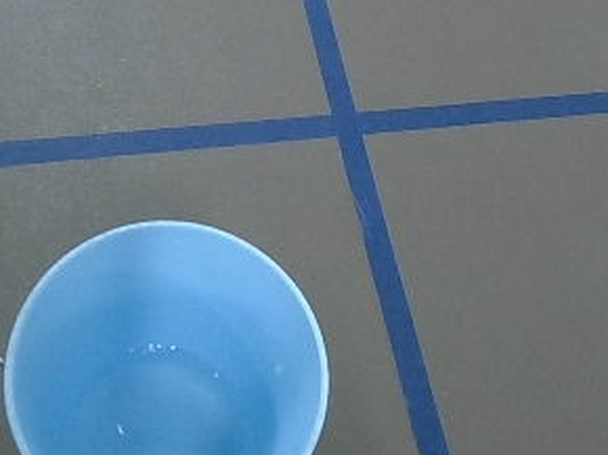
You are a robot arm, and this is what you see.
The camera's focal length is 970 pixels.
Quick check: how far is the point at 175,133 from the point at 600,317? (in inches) about 6.6 inches
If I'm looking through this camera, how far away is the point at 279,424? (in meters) about 0.270 meters
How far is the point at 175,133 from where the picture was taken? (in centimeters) about 35.9 centimeters
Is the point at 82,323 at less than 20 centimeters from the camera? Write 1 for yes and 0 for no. 0
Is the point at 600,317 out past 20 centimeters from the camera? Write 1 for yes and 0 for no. 1
